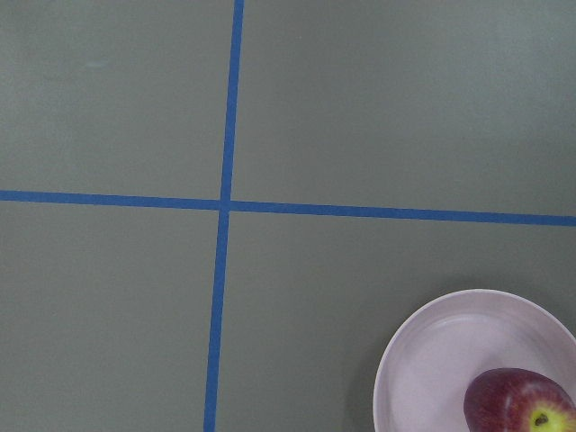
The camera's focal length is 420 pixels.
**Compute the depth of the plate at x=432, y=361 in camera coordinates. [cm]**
37.7 cm.

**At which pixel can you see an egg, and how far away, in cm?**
No egg in view, so I can't say.

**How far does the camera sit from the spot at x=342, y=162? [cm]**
41.7 cm.

